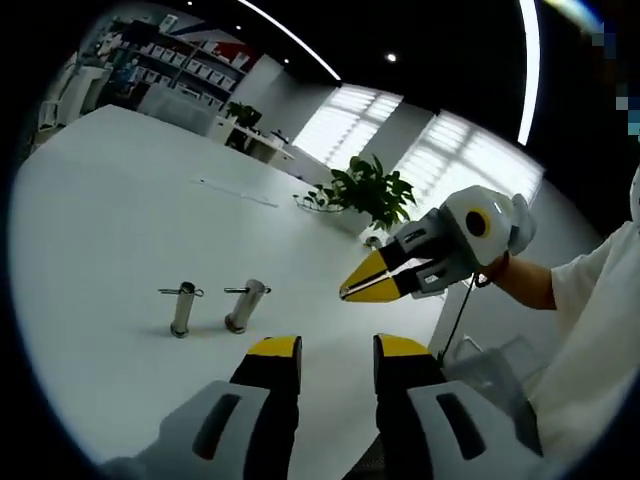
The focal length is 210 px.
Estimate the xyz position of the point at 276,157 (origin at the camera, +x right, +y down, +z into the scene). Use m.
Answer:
(-0.914, -1.368, 3.062)

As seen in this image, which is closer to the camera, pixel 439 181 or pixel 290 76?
pixel 439 181

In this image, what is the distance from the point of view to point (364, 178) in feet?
2.944

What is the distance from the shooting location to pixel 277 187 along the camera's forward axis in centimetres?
84.4

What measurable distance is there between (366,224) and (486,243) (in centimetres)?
79.8

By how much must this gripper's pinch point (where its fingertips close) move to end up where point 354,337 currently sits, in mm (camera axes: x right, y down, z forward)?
(30, 96, 211)

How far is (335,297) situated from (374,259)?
9.28 inches

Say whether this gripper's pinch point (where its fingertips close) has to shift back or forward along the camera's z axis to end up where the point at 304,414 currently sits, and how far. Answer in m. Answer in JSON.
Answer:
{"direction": "forward", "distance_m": 0.042}

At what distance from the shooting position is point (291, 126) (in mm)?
4244

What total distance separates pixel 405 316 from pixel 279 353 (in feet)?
1.765

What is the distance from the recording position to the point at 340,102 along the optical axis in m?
3.605

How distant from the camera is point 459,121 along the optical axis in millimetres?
2252

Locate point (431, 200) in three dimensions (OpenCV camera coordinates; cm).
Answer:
(121.7, -54.8, 242.6)

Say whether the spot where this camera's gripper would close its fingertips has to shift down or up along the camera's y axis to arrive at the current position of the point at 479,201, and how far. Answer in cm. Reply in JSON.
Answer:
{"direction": "up", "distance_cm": 9.4}

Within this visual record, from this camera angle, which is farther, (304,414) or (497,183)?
(497,183)

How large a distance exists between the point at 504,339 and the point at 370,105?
4.090 metres

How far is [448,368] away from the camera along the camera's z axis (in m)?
0.288

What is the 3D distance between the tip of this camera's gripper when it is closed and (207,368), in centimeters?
13.0

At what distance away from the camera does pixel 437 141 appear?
7.998ft

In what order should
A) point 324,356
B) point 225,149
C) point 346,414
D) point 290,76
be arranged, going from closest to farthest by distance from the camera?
point 346,414 → point 324,356 → point 225,149 → point 290,76

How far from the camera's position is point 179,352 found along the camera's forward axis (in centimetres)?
13.1

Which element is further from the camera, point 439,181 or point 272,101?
point 272,101

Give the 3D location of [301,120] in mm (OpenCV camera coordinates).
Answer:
(-730, -2740, 4088)

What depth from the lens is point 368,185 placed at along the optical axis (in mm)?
895

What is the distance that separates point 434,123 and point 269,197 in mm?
2941

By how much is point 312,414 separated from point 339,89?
4988 millimetres

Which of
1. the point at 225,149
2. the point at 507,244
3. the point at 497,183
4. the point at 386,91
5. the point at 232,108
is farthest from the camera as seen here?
the point at 386,91
